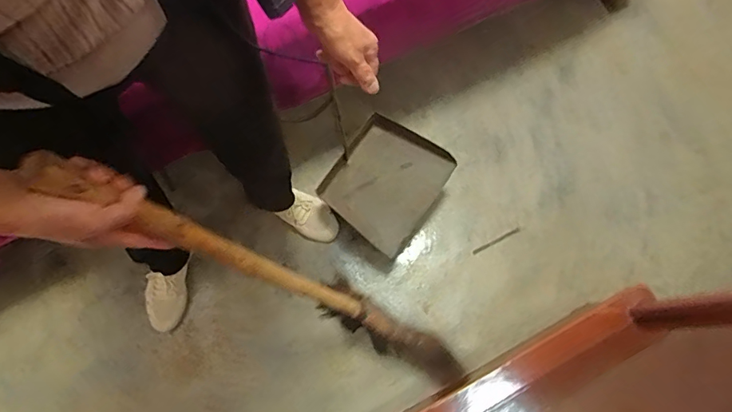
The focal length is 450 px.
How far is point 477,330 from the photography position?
1.103 meters

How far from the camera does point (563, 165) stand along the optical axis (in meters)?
1.247

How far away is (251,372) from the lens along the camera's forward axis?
3.666 ft

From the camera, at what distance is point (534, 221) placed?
1196 mm

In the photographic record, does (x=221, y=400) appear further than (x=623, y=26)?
No

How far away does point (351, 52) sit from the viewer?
20.66 inches

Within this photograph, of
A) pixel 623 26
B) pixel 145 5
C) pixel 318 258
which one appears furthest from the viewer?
pixel 623 26

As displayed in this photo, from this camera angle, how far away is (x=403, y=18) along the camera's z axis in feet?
3.326

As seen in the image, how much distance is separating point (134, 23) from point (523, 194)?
1.062 meters

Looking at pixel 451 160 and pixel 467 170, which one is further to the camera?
pixel 467 170

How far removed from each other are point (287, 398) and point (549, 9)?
4.296 ft

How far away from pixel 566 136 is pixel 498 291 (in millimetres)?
502

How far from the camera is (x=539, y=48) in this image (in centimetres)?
131.8

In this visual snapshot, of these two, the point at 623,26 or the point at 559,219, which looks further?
the point at 623,26

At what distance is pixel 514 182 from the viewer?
1235mm

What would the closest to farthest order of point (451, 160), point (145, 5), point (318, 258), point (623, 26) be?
1. point (145, 5)
2. point (451, 160)
3. point (318, 258)
4. point (623, 26)

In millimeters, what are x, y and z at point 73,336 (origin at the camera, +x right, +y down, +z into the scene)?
(-721, 324, 1139)

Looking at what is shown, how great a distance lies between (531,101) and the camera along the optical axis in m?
1.297

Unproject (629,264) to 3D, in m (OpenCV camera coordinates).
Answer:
(0.692, 0.154, 1.138)

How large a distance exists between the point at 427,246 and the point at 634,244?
551mm

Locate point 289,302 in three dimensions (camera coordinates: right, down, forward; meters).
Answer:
(-0.195, 0.248, 1.159)

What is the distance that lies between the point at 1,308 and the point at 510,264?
1278mm

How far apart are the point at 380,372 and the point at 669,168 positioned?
979mm
